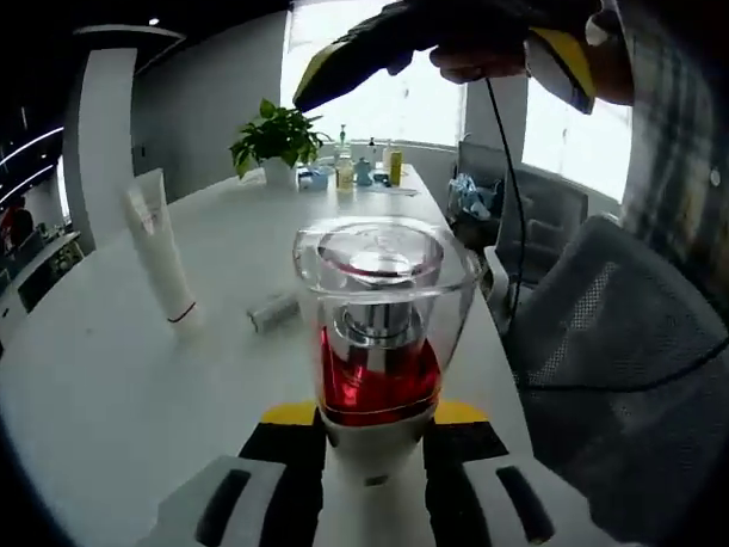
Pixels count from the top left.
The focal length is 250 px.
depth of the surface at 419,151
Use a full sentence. The camera is separated from the surface at 419,151 by 81.7 in.
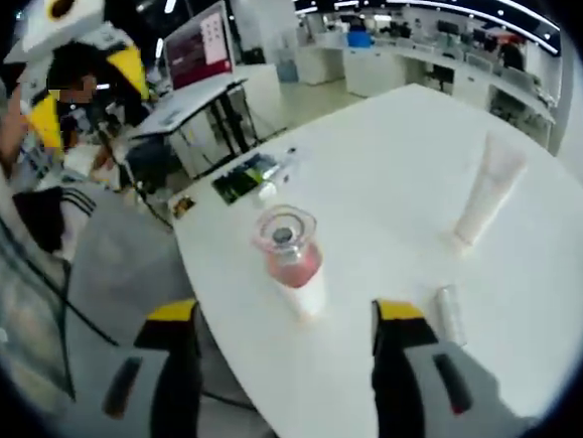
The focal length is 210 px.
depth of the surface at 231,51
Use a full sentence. The camera is separated from the surface at 231,51 by 15.7 in.
